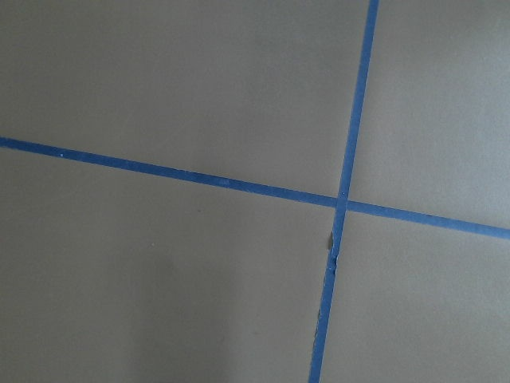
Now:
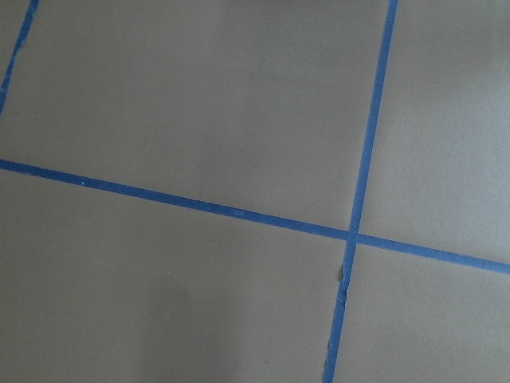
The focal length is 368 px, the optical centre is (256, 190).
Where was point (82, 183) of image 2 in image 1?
[61, 155]
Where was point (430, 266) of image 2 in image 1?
[422, 232]
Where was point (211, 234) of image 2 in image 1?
[196, 204]
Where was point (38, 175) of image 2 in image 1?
[15, 148]
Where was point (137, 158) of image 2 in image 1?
[117, 128]
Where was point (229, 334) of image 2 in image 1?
[217, 306]
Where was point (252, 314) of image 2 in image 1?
[240, 285]
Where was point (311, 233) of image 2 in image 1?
[299, 201]
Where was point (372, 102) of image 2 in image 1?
[360, 64]
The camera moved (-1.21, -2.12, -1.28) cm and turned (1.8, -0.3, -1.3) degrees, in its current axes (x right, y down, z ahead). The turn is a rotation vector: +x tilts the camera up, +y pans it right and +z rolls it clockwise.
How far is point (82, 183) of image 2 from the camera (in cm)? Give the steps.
In image 1: (61, 155)
Lens distortion: small
Corrected for the turn = (61, 155) rotated by (-1.8, 0.3, 1.3) degrees = (65, 162)
Parallax in y = 162 - 183 = -21 px
Pixels from centre = 162 - 190 = -28 px
Depth = (focal length × move down - pixels from centre × move ahead) / parallax = (368 × (-2.12) - (-28) × (-1.28)) / (-21) = (-780.16 - 35.84) / (-21) = -816 / (-21) = 38.9 cm
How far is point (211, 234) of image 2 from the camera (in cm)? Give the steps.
In image 1: (196, 204)
Lens distortion: small
Corrected for the turn = (196, 204) rotated by (-1.8, 0.3, 1.3) degrees = (197, 214)
Parallax in y = 214 - 234 = -20 px
Pixels from centre = 214 - 190 = 24 px
Depth = (focal length × move down - pixels from centre × move ahead) / parallax = (368 × (-2.12) - 24 × (-1.28)) / (-20) = (-780.16 - (-30.72)) / (-20) = -749.44 / (-20) = 37.5 cm
